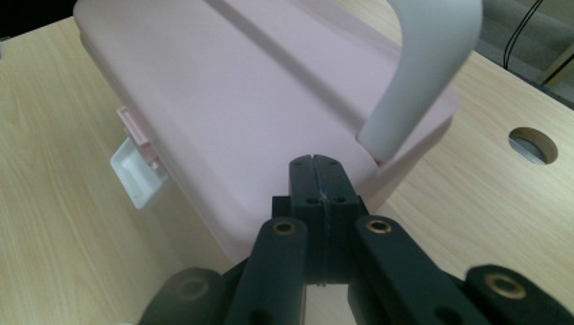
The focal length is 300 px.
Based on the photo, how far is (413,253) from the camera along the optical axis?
6.1 cm

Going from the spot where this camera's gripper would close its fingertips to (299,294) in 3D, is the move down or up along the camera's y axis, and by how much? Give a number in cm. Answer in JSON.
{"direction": "down", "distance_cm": 1.7}

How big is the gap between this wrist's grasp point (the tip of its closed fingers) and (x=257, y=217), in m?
0.03

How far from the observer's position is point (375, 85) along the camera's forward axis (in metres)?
0.16

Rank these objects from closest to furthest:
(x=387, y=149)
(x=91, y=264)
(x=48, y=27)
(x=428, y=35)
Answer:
(x=428, y=35)
(x=387, y=149)
(x=91, y=264)
(x=48, y=27)

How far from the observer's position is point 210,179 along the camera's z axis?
111 millimetres

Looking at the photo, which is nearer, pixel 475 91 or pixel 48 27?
pixel 475 91

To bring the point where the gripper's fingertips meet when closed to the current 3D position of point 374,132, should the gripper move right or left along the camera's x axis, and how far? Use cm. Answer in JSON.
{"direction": "right", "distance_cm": 2.5}

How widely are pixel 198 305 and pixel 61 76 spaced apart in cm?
44.7

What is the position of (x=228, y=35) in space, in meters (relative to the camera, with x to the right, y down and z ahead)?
(-0.036, -0.077, 0.179)

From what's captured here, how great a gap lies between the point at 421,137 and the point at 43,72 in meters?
0.46

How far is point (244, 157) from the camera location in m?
0.12

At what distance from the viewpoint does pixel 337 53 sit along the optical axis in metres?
0.17

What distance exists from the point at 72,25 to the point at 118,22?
345 mm

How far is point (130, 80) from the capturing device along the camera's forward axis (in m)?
0.16

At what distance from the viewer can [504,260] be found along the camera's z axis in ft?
0.85

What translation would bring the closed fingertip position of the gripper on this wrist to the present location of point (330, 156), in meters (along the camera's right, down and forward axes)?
(0.010, -0.009, 0.010)

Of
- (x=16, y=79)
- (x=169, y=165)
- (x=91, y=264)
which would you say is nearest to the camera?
(x=169, y=165)

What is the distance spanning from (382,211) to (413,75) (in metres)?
0.21

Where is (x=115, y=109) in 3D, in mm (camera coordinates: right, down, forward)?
(-204, -64, 351)

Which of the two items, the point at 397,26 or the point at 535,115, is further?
the point at 397,26

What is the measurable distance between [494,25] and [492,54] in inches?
7.05

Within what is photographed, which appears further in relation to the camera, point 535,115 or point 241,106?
point 535,115

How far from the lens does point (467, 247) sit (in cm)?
26.6

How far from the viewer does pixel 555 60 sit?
1.18m

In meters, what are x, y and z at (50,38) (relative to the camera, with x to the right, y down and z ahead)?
(-0.334, -0.175, 0.414)

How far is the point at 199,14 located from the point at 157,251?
0.20 metres
